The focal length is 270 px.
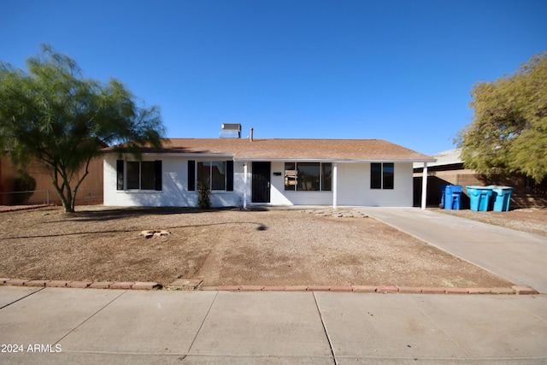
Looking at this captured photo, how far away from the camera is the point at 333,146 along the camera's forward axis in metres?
16.5

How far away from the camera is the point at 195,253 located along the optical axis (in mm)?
5922

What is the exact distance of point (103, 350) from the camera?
8.83 ft

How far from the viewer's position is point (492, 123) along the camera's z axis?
1432 cm

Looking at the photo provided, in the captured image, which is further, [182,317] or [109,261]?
[109,261]

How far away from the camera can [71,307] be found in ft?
11.5

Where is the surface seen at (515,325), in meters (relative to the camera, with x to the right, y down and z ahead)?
(2.88, 1.69, 3.16)

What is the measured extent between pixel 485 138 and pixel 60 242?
19.0 m

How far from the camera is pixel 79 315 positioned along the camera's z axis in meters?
3.31

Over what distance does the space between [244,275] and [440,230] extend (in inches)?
272

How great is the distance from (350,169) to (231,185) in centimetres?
657

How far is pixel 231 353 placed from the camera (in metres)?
2.64

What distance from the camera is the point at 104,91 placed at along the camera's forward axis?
36.7ft

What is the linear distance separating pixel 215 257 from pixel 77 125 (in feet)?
29.9

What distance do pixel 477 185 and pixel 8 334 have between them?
18800mm

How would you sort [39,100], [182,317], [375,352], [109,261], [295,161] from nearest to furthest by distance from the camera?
[375,352], [182,317], [109,261], [39,100], [295,161]

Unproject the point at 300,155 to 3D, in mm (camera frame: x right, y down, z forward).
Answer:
(1419, -1442, 14039)

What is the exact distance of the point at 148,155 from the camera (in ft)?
45.8

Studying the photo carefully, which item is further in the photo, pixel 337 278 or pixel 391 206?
pixel 391 206

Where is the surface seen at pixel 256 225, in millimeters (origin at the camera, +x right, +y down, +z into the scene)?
(-566, 1450, 9039)

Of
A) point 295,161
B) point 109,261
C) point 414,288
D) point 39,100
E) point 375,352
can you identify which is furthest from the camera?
point 295,161

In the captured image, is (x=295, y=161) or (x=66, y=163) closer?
(x=66, y=163)

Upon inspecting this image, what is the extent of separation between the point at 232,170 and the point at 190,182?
7.74ft
